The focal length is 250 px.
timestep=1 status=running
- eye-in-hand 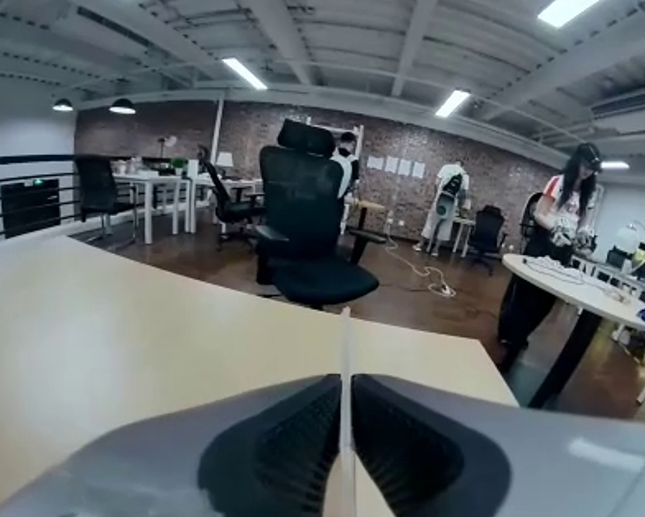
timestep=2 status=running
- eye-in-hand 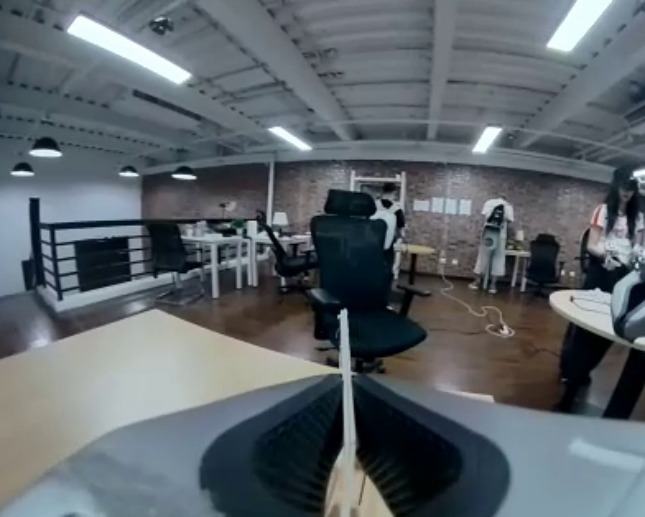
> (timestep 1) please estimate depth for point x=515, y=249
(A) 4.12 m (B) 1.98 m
(A)
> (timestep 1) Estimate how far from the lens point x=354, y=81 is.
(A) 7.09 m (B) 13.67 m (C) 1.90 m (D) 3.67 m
(D)
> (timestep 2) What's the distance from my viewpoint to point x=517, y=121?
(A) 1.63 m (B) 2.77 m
(B)
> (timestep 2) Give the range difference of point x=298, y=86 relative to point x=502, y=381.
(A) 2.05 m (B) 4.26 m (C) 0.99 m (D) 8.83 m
(C)
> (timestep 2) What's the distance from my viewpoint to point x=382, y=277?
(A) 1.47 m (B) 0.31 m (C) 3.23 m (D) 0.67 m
(A)
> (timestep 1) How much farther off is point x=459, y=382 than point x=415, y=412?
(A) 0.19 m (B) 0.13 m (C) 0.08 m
(A)
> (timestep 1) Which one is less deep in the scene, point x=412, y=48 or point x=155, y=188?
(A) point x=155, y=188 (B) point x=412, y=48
(B)
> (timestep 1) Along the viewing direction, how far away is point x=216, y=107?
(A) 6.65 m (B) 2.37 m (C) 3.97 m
(C)
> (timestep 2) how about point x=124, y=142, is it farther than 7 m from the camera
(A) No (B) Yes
(A)
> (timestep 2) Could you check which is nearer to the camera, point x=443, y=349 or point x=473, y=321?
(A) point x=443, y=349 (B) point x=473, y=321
(A)
